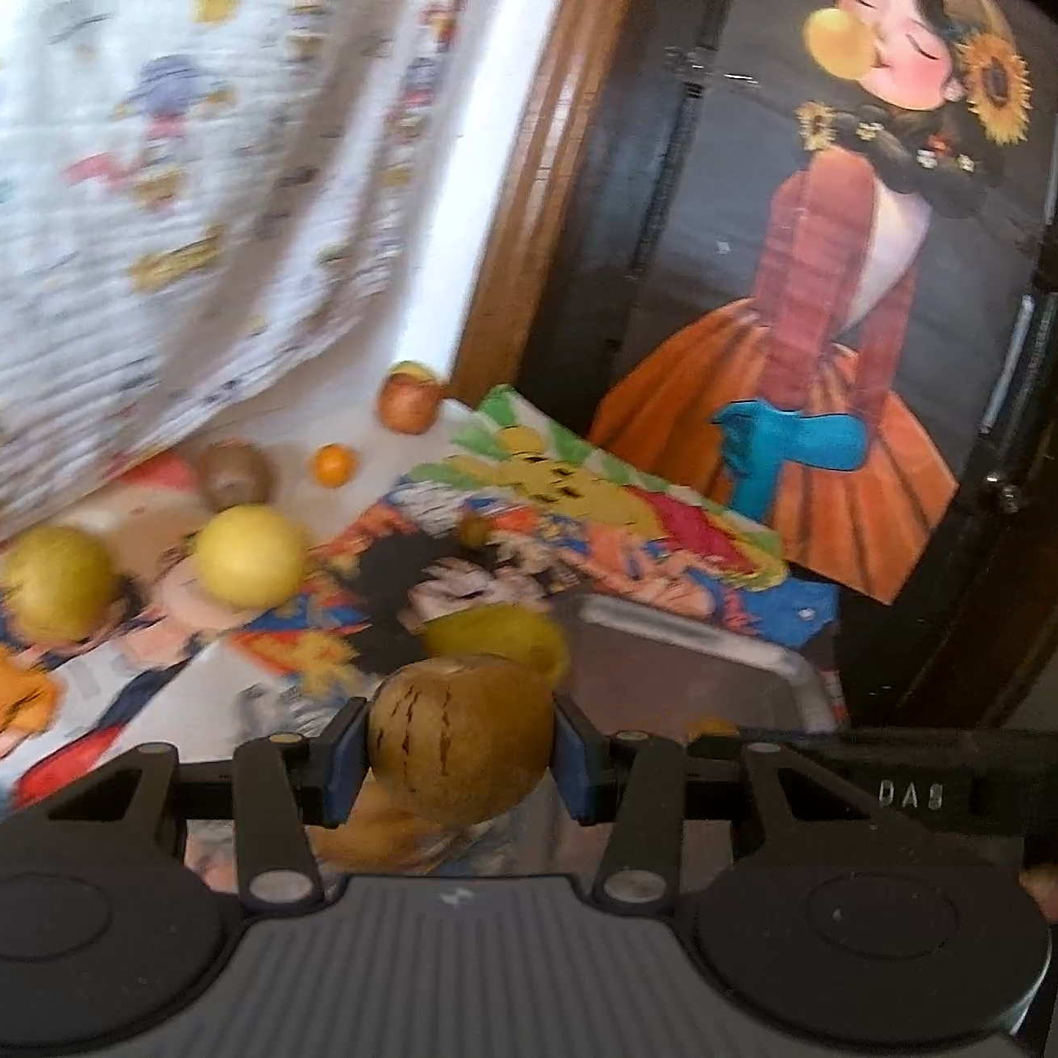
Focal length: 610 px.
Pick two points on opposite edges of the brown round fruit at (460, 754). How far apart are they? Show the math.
True size ≈ 3.9 cm
Edge pixels: (460, 657), (460, 826)
Size in the image = 826 - 657 = 169 px
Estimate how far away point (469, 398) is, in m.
0.683
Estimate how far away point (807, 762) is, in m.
0.084
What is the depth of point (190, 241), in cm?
26.1
